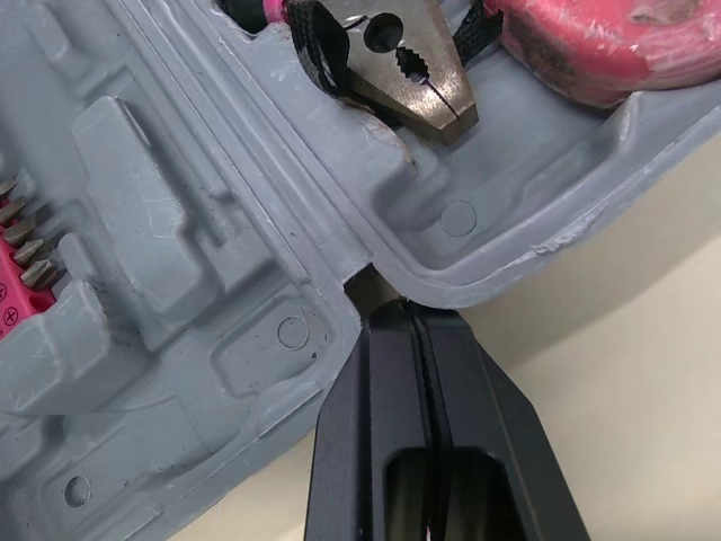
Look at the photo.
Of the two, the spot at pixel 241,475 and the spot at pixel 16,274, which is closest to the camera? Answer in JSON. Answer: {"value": "spot at pixel 241,475"}
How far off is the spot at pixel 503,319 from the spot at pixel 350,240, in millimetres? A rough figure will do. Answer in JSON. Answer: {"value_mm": 39}
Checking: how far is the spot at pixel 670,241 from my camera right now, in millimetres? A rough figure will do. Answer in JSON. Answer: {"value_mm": 96}
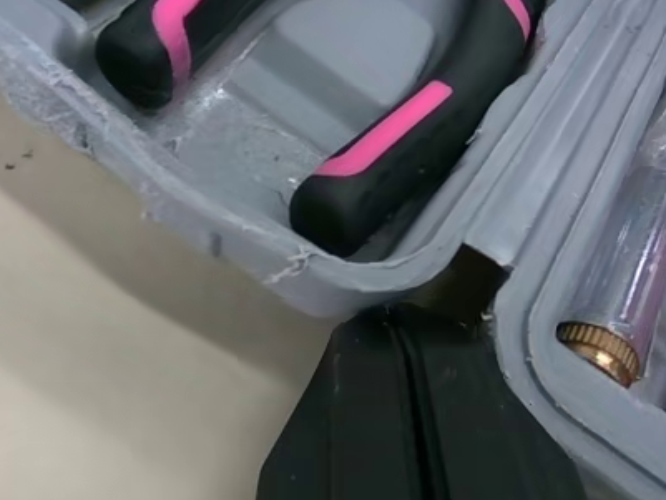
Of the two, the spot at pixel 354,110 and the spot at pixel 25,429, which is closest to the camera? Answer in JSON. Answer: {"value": "spot at pixel 25,429"}
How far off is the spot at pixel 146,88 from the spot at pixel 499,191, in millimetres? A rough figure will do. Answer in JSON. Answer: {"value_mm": 54}
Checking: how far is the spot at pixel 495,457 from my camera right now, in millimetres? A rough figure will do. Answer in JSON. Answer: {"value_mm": 62}
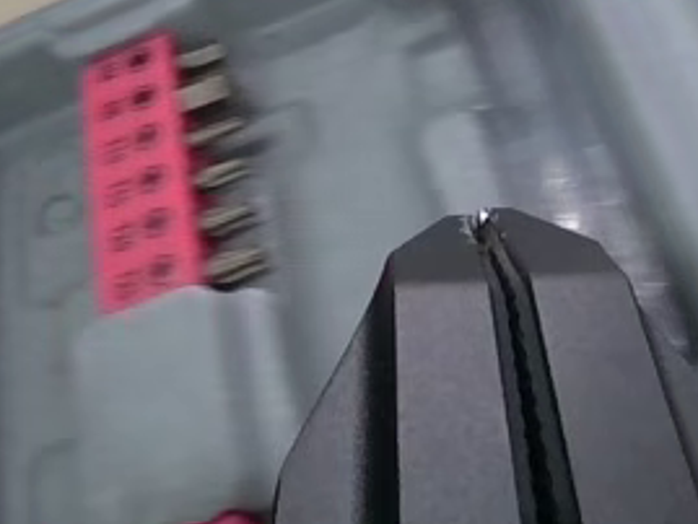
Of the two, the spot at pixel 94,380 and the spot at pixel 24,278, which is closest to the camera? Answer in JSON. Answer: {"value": "spot at pixel 94,380"}
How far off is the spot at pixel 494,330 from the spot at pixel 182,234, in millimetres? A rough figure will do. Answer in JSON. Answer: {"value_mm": 81}
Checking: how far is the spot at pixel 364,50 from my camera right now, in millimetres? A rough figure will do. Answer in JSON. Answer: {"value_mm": 160}
